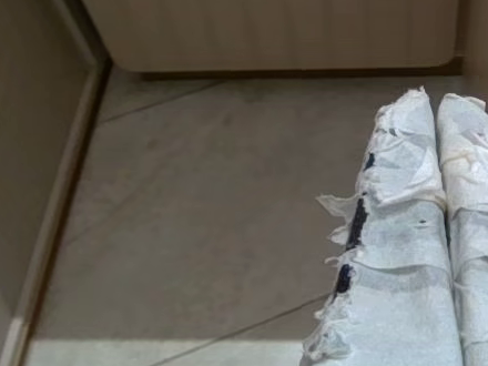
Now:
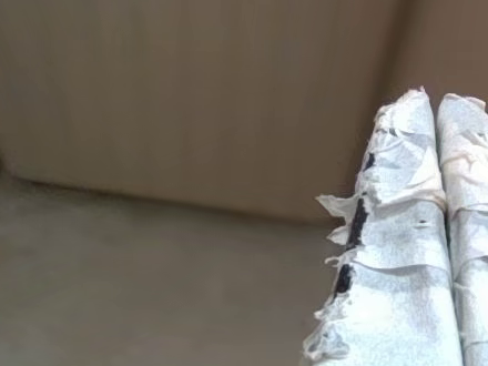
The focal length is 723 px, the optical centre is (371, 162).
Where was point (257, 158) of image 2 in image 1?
out of view
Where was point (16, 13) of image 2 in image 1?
out of view
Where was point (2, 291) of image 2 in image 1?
[134, 182]
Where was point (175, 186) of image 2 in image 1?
[282, 52]
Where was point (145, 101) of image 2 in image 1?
out of view
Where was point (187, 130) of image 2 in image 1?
out of view
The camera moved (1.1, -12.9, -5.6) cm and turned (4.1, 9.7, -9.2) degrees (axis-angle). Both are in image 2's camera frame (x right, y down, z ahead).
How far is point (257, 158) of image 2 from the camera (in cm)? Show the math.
In image 1: out of view, so can't triangulate
Depth ≈ 85.0 cm
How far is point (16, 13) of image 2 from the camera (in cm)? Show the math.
In image 1: out of view, so can't triangulate
Depth ≈ 67.6 cm
